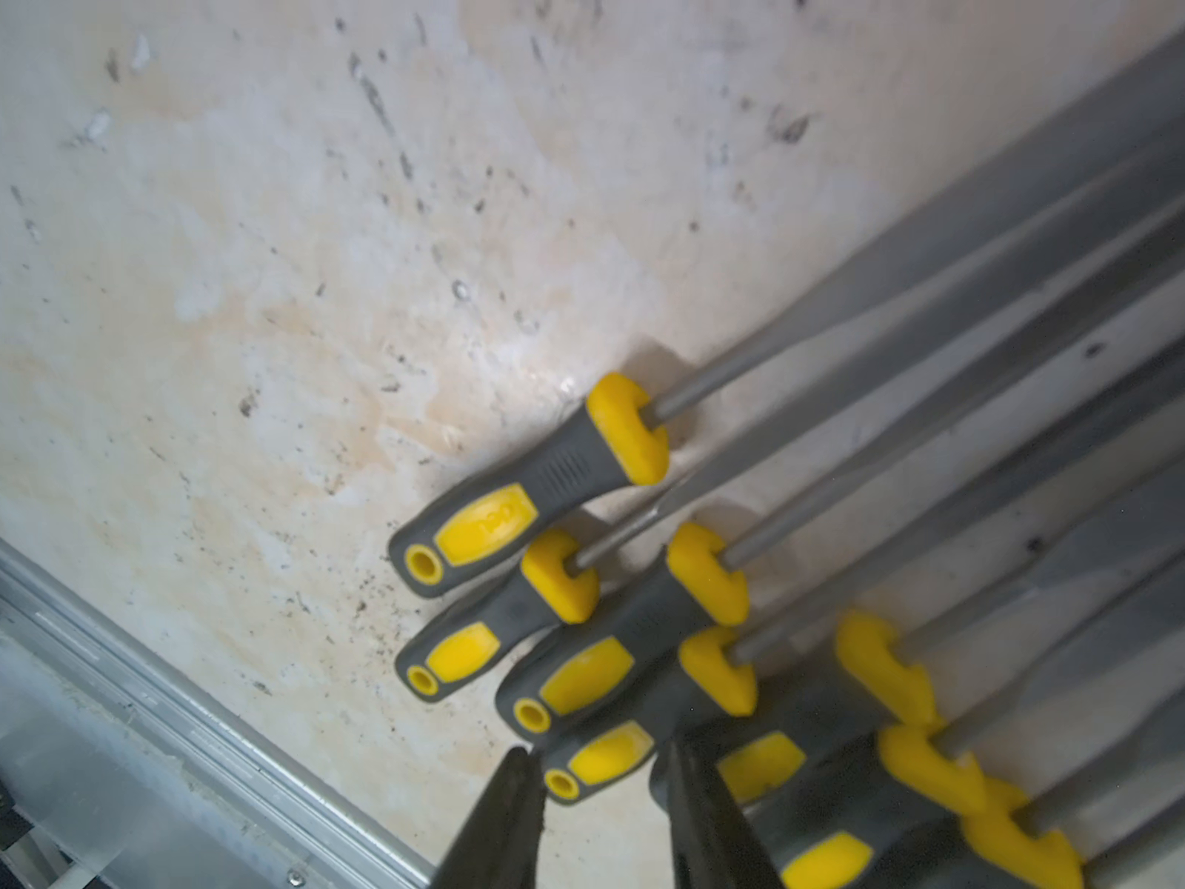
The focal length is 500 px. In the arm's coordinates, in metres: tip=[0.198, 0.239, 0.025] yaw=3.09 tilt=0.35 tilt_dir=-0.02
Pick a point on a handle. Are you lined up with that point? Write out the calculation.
Handle: at (612, 753)
Going straight down, the gripper lands at: (612, 747)
Gap right in the picture: about 0.002 m
Gap up in the picture: about 0.006 m
Picture right, in the arm's axes = (cos(yaw), sin(yaw)) = (cos(3.09), sin(3.09)) = (-0.999, 0.052)
Picture up, in the arm's axes = (-sin(yaw), cos(yaw)) = (-0.052, -0.999)
Move = gap right * picture right + gap up * picture up = 0.002 * (-0.999, 0.052) + 0.006 * (-0.052, -0.999) = (-0.002, -0.006) m
Goal = tip + move = (0.198, 0.239) + (-0.002, -0.006) = (0.196, 0.233) m
Distance to move = sqrt((-0.002)^2 + (-0.006)^2) = 0.006 m
Lined up (within 0.02 m)? 0.006 < 0.02, so yes
